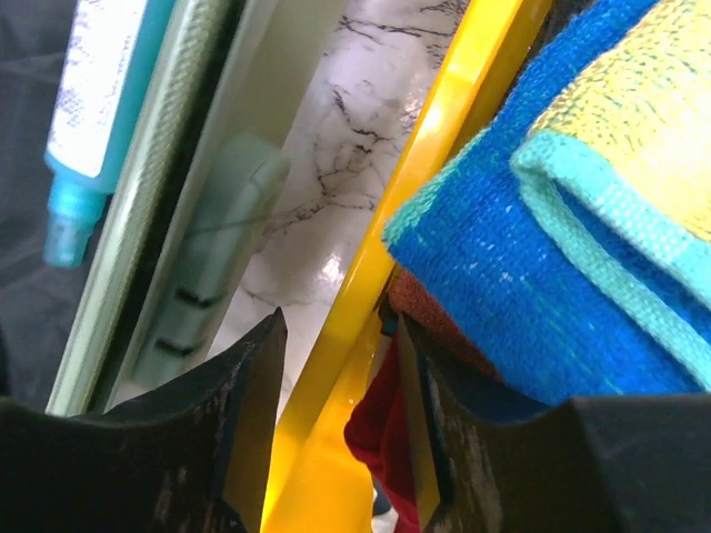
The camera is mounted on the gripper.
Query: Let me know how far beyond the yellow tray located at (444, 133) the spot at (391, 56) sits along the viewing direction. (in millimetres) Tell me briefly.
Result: Close to 55 mm.
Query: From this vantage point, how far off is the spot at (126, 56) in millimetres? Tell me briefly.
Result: Estimated at 156 mm.
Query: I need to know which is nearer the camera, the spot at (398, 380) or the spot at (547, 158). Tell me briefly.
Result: The closer one is the spot at (547, 158).
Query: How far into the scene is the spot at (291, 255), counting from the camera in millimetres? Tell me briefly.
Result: It's 199 mm away.
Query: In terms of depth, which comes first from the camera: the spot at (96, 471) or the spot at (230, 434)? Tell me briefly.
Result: It looks like the spot at (96, 471) is nearer.
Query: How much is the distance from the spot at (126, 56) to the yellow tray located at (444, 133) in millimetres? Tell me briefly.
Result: ~121 mm
